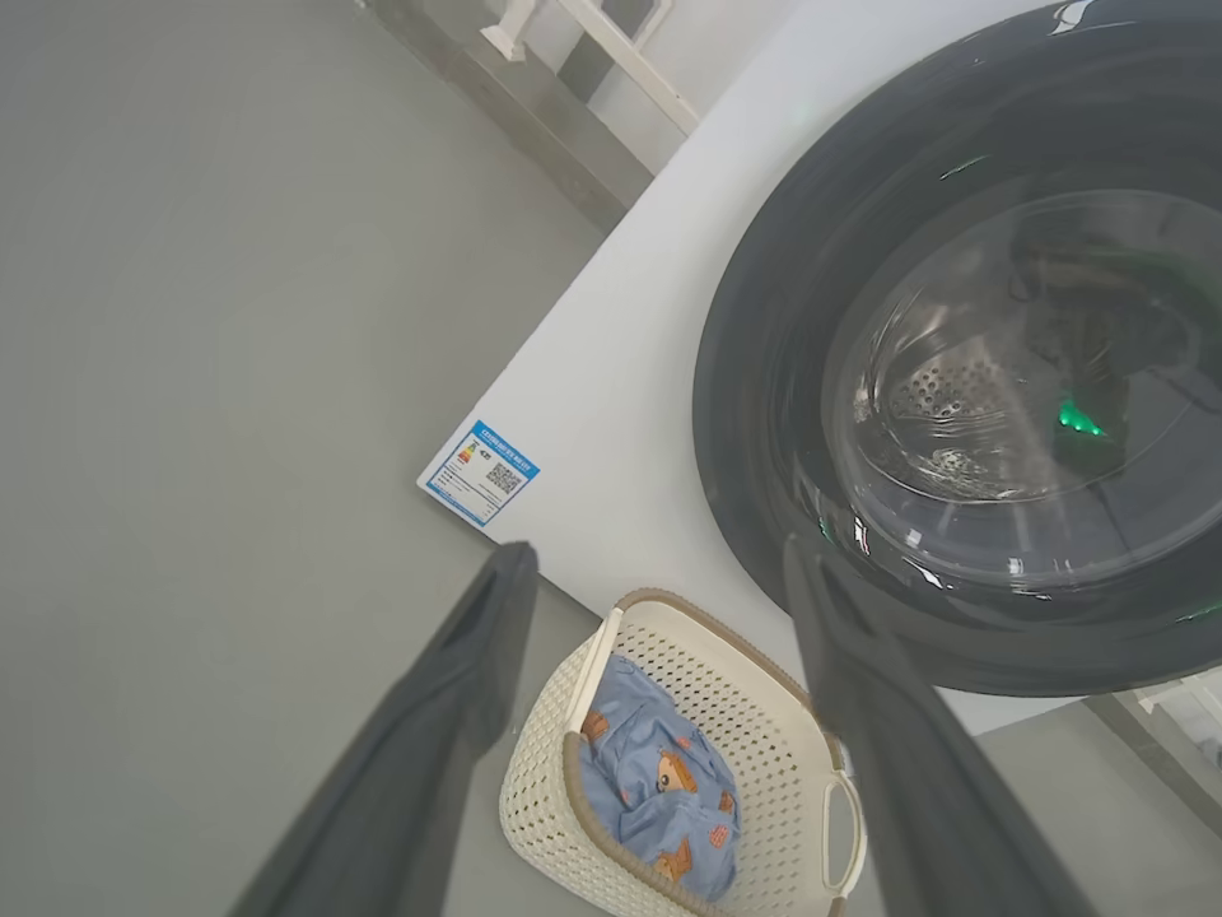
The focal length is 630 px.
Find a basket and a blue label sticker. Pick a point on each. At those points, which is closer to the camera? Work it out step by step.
Basket: pixel (732, 689), depth ≈ 58.9 cm
Blue label sticker: pixel (483, 473), depth ≈ 52.3 cm
Depths: 52.3 < 58.9
Closer: blue label sticker
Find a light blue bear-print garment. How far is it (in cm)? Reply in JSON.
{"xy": [658, 781], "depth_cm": 48.8}
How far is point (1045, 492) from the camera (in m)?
0.491
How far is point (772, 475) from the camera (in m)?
0.446
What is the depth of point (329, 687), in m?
0.435
